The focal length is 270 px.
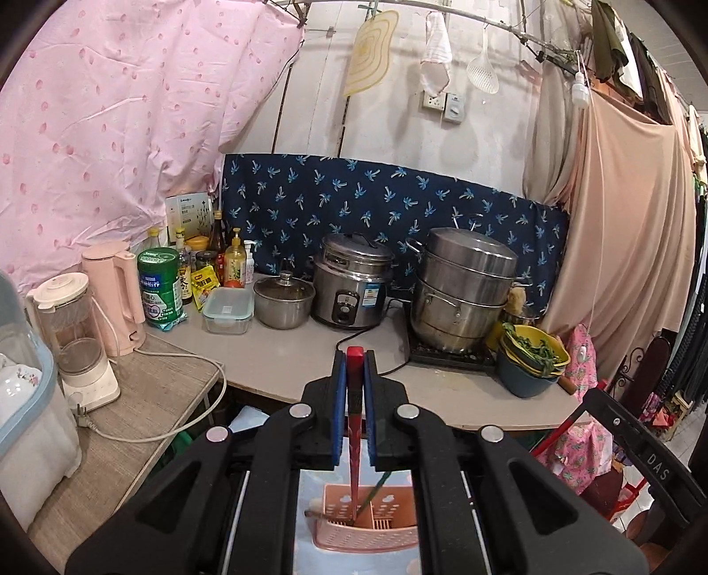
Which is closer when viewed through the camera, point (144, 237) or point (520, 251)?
point (144, 237)

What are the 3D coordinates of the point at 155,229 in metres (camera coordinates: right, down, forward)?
(-0.640, -0.183, 0.687)

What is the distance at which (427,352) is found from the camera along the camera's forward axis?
73.2 centimetres

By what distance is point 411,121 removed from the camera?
37.10 inches

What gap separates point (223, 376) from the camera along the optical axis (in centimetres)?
52.6

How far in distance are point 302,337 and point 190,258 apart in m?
0.486

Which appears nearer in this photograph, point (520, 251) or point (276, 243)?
point (520, 251)

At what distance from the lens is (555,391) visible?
2.196 feet

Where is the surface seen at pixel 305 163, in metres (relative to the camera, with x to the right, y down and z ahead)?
(-0.186, -0.461, 0.933)

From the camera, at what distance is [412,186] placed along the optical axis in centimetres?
92.5

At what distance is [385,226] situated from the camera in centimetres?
98.8

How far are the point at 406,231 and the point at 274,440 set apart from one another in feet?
3.207

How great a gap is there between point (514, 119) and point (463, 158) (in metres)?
0.345

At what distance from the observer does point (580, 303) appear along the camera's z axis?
845 mm

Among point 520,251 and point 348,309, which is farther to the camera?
point 520,251

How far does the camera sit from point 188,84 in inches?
22.20

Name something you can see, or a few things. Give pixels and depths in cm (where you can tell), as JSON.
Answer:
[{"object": "green tin", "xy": [159, 288], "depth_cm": 58.5}, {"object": "pink kettle", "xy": [117, 296]}, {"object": "stacked steel steamer", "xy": [462, 288], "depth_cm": 65.9}, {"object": "counter", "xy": [283, 354], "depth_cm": 68.2}, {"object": "blender", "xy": [75, 336]}, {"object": "pink slotted utensil holder", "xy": [367, 527]}]

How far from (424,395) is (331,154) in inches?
36.97
